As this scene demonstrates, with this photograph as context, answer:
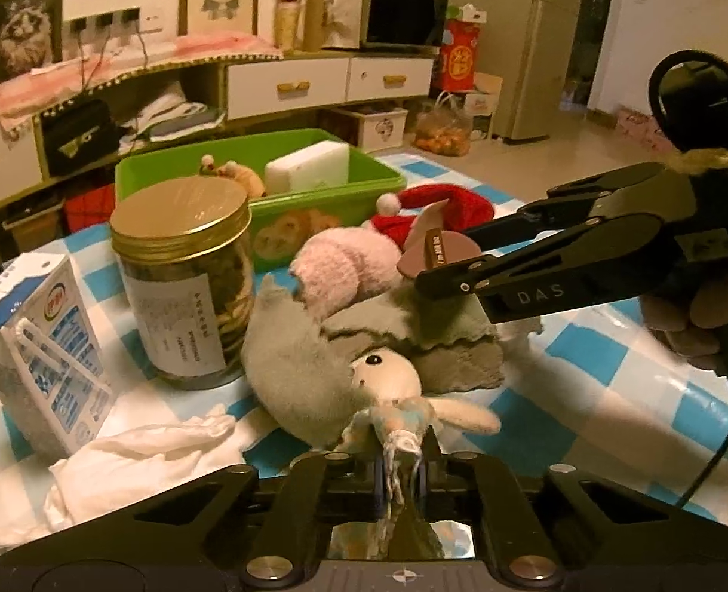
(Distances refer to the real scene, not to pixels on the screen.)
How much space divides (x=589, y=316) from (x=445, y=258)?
164mm

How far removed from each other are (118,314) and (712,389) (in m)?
0.466

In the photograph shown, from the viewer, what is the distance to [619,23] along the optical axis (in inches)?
107.67

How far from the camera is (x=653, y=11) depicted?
96.51 inches

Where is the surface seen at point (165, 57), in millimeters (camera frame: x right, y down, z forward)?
(-532, -633, 976)

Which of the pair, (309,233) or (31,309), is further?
(309,233)

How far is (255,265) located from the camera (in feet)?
1.169

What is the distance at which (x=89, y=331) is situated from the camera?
219 mm

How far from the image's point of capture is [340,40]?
53.97 inches

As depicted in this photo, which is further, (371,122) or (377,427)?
(371,122)

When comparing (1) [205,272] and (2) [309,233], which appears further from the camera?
(2) [309,233]

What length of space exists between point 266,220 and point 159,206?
0.120m

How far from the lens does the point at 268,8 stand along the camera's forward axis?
1316mm

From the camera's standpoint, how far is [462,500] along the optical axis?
0.289ft

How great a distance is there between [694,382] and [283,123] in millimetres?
1522

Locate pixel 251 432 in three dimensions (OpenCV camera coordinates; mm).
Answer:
(-59, 69, 218)

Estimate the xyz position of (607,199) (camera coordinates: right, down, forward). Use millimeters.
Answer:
(117, -49, 192)

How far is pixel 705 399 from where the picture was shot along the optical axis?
25.6 centimetres

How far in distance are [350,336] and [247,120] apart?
1.178m

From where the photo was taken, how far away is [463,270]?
0.715 ft

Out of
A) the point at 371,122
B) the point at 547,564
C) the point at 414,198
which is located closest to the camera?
the point at 547,564

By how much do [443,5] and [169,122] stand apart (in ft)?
3.699

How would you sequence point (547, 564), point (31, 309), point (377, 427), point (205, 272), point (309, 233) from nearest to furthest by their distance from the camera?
point (547, 564), point (377, 427), point (31, 309), point (205, 272), point (309, 233)
